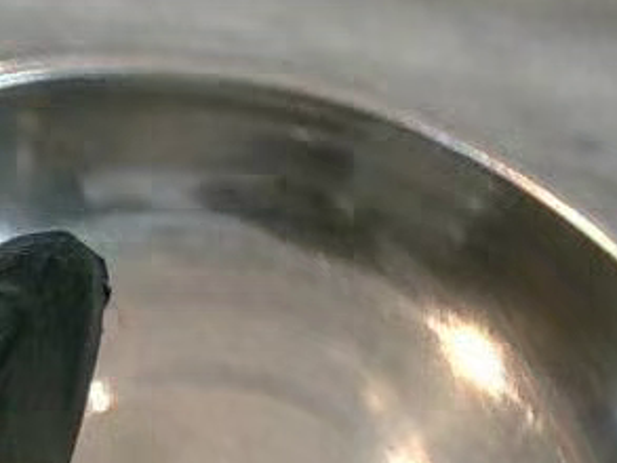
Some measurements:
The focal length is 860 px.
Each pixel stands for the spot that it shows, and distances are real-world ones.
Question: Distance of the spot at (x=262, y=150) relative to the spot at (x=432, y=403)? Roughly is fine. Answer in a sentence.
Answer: The spot at (x=432, y=403) and the spot at (x=262, y=150) are 52 millimeters apart.

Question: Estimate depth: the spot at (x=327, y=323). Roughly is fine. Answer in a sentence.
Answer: The spot at (x=327, y=323) has a depth from the camera of 150 millimeters.

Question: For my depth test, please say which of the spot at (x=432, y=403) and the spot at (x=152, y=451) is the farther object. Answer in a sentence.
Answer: Of the spot at (x=432, y=403) and the spot at (x=152, y=451), the one farther from the camera is the spot at (x=432, y=403).

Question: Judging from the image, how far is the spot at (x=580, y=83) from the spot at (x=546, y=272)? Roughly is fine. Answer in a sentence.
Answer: A straight line from the spot at (x=580, y=83) to the spot at (x=546, y=272) would be 85 millimeters long.

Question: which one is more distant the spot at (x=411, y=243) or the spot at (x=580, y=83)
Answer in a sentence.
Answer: Comparing how far the spot at (x=411, y=243) and the spot at (x=580, y=83) are from the camera, the farther is the spot at (x=580, y=83).

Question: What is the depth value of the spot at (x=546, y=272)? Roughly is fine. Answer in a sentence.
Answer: As far as I can tell, the spot at (x=546, y=272) is 155 millimeters from the camera.

